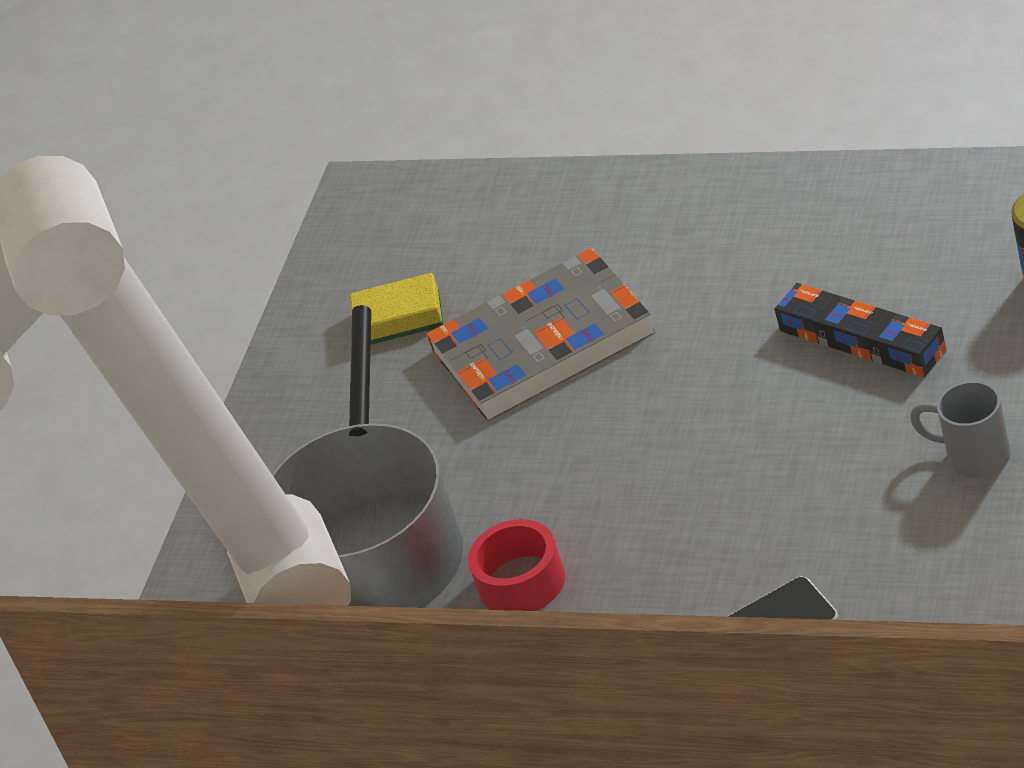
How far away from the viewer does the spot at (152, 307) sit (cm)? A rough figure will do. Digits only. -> 303
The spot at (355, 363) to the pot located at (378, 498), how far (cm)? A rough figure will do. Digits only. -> 15
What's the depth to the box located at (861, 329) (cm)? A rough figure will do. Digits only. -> 358
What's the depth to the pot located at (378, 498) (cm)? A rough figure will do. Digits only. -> 362
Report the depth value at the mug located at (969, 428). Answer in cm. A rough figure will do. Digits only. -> 338
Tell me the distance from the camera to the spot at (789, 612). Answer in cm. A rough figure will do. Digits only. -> 334
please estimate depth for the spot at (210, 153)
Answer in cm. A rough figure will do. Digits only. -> 555
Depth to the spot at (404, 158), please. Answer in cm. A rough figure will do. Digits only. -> 541
